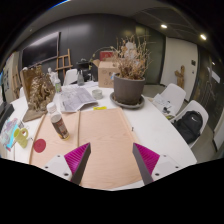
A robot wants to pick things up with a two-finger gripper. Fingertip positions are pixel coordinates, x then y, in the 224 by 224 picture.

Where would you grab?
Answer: [[46, 115], [60, 108]]

